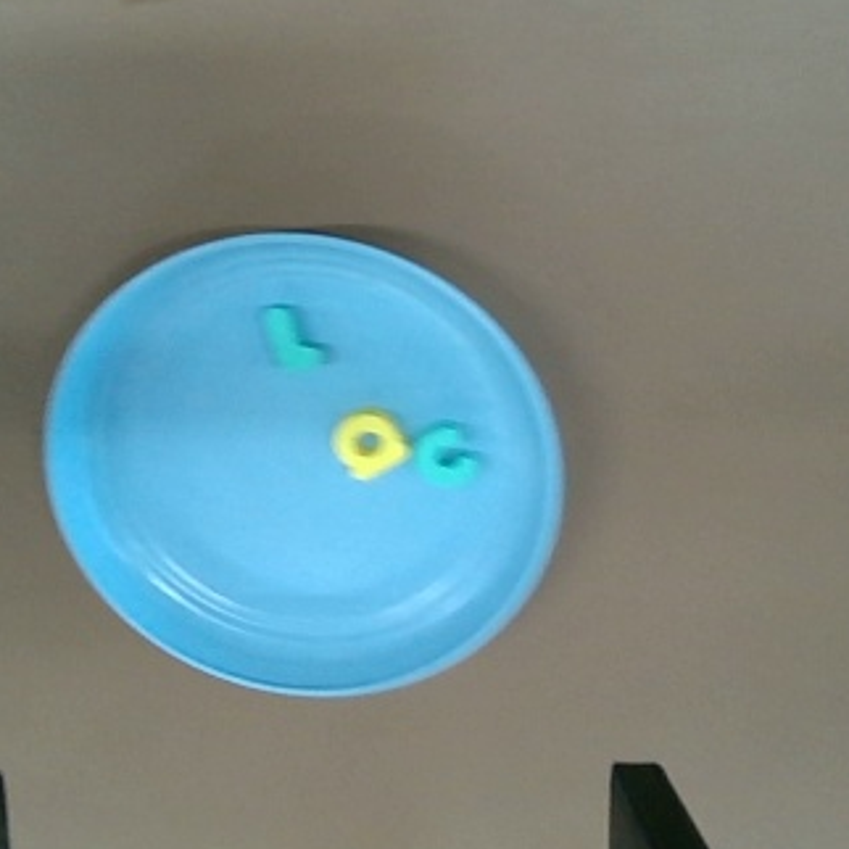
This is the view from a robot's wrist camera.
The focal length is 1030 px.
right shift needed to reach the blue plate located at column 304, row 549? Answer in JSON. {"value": false}
